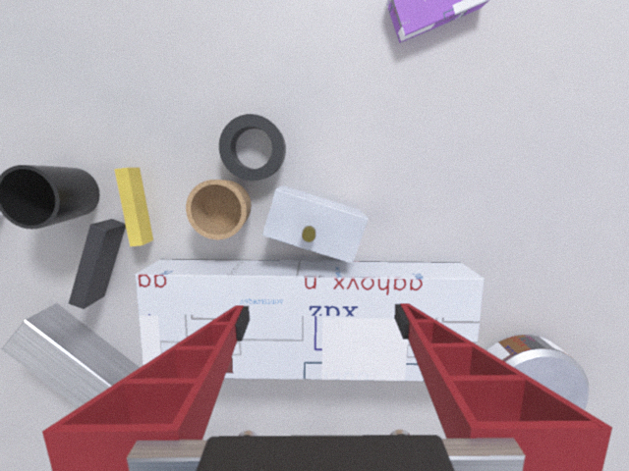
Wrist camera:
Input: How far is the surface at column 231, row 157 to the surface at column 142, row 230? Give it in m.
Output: 0.095
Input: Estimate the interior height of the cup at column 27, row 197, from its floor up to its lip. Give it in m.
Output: 0.046
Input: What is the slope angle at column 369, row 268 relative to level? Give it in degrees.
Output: 90
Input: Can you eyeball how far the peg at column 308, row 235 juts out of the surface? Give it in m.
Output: 0.011
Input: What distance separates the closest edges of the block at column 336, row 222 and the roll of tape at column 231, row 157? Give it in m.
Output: 0.012
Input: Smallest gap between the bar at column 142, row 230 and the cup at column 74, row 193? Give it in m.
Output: 0.026
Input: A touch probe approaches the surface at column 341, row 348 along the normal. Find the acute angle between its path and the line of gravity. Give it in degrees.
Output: 0
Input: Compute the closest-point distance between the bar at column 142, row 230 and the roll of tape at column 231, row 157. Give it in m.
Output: 0.072
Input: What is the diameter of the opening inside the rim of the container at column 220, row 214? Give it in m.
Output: 0.038
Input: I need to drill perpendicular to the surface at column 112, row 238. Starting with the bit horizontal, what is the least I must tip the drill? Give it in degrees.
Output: 0
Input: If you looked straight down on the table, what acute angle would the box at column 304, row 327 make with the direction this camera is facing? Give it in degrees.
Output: 87
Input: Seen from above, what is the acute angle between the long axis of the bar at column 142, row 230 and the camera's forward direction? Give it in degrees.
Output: 9
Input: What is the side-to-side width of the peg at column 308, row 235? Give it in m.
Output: 0.010
